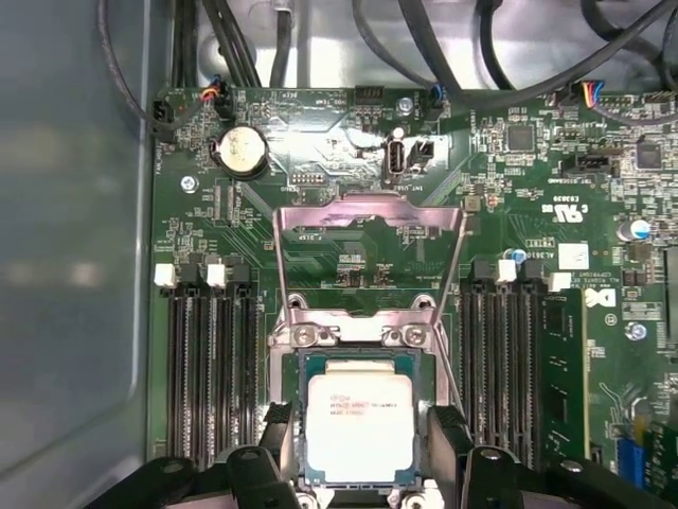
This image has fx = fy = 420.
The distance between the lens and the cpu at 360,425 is 6.8 inches.
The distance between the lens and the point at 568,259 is 7.3 inches.
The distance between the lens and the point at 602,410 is 7.2 inches.
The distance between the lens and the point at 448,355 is 7.1 inches.
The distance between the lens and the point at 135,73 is 6.8 inches.
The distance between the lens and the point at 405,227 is 7.3 inches.
